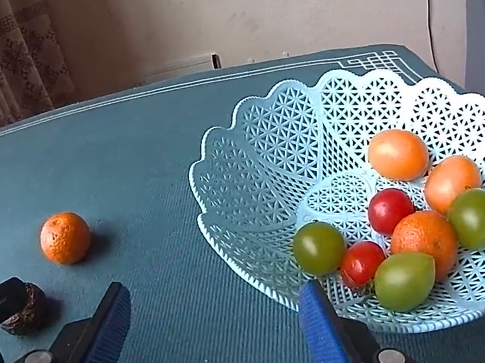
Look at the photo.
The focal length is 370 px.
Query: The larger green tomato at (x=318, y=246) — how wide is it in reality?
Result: 2.8cm
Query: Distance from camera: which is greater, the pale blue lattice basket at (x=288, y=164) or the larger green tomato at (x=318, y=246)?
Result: The pale blue lattice basket
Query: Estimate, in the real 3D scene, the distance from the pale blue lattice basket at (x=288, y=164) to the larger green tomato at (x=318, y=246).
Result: 9.1cm
